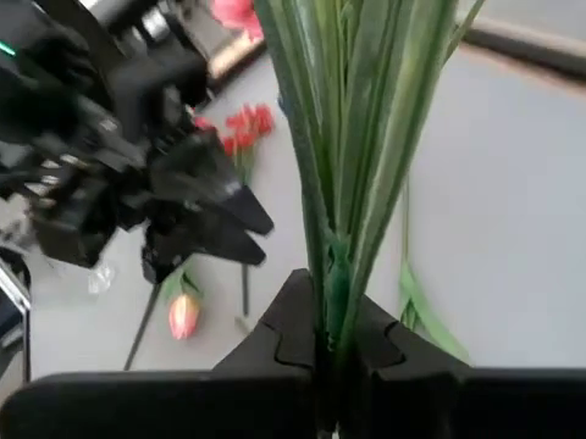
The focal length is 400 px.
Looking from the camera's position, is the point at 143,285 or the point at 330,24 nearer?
the point at 330,24

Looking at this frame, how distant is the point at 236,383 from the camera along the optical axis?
34 mm

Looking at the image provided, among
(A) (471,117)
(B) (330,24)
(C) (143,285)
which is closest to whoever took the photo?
(B) (330,24)

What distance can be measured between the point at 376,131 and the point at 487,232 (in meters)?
0.338

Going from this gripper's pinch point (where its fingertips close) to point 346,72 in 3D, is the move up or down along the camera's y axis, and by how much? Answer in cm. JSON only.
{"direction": "up", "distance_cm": 4.7}

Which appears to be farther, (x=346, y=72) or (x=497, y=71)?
(x=497, y=71)

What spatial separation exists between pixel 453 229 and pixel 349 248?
0.338 meters

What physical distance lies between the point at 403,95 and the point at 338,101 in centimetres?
1.2

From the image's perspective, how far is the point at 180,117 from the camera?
235mm

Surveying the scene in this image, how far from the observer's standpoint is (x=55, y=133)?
0.843 ft

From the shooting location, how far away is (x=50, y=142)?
0.844 feet

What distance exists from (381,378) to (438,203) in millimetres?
382

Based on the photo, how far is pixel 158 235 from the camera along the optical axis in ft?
0.944

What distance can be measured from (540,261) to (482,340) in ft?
0.276

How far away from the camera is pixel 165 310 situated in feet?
1.634

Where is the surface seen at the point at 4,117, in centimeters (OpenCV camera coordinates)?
(-16.9, -6.0, 22.3)

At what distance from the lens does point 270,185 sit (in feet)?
1.781

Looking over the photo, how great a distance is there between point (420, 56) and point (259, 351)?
0.194 feet

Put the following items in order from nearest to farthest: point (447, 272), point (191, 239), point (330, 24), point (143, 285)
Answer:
point (330, 24)
point (191, 239)
point (447, 272)
point (143, 285)

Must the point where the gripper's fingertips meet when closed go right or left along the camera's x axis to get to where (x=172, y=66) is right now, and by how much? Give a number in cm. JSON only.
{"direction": "left", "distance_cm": 7.4}

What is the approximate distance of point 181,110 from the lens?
235 mm

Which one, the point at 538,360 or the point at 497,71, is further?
the point at 497,71

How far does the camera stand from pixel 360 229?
8.1cm

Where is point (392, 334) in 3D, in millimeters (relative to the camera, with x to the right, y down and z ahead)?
(17, 20, 69)

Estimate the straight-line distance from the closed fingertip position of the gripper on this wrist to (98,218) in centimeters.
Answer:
18.7

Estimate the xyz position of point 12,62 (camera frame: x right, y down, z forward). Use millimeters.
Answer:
(-158, -89, 217)

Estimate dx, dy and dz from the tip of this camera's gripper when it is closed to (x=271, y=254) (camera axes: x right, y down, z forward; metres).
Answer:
(-0.032, 0.022, 0.362)
